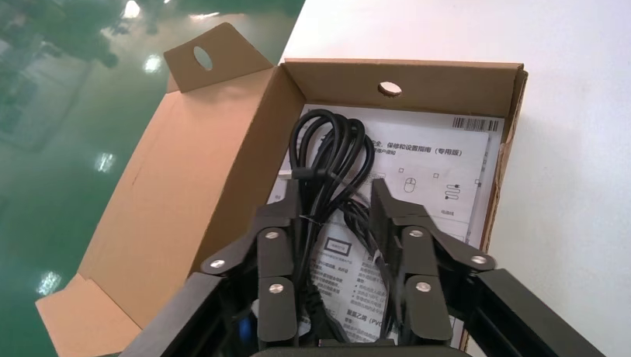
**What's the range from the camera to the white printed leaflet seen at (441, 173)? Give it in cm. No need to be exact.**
25 centimetres

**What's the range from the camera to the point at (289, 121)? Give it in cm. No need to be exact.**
31 centimetres

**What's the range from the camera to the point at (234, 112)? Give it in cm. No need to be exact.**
29 centimetres

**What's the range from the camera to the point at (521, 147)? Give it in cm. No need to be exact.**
24 centimetres

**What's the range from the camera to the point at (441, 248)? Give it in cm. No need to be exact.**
11 centimetres

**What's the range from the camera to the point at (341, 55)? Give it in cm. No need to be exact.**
34 centimetres

